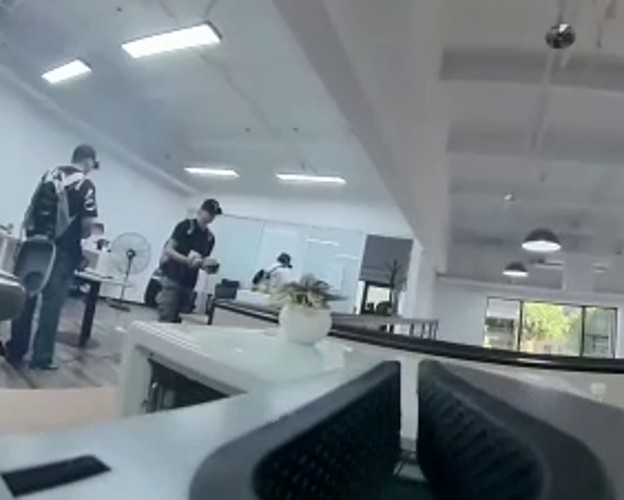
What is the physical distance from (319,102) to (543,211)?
13.767ft

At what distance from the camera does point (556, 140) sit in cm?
345.3

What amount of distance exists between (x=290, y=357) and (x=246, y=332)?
0.115 meters

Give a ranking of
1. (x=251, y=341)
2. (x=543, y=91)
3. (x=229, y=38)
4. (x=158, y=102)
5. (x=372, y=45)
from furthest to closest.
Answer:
(x=158, y=102)
(x=229, y=38)
(x=543, y=91)
(x=372, y=45)
(x=251, y=341)

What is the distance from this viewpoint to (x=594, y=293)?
453.3cm

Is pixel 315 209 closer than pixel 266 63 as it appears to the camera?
No

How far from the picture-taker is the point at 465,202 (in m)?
5.484

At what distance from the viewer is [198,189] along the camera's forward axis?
7352 millimetres

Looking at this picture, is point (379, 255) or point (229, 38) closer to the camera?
point (229, 38)

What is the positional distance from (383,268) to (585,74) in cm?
407.3

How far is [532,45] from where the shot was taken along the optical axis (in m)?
2.351

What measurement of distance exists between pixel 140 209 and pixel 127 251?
1.022 m

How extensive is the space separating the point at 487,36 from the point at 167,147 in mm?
6334

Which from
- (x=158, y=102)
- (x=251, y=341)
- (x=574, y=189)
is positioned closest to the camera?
(x=251, y=341)

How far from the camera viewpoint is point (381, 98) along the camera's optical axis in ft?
6.140

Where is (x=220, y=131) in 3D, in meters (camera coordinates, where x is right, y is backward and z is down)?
(-1.691, -5.852, -2.038)

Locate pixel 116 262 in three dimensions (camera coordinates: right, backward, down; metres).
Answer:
(-3.334, -5.684, 0.261)

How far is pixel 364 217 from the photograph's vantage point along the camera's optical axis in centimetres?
579.2

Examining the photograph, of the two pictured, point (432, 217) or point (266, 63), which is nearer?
point (266, 63)

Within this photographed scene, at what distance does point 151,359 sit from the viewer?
29.8cm

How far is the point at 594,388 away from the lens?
605 millimetres

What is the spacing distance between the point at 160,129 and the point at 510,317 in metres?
7.267

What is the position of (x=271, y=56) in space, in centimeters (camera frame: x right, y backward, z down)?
(-57.5, -360.5, -221.4)
